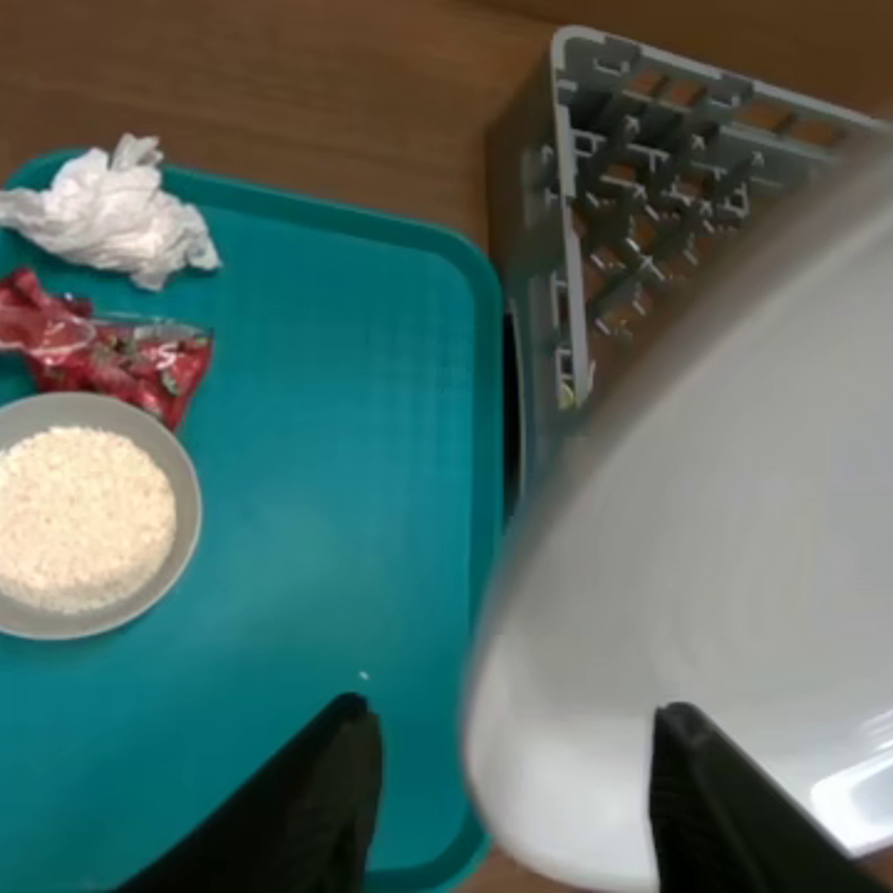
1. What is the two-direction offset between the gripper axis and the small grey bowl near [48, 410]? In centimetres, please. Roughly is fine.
24 cm to the left, 9 cm down
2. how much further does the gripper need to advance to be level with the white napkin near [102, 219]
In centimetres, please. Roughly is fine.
38 cm
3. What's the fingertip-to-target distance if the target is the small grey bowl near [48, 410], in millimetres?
393 mm
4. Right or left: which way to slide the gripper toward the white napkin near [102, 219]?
Left
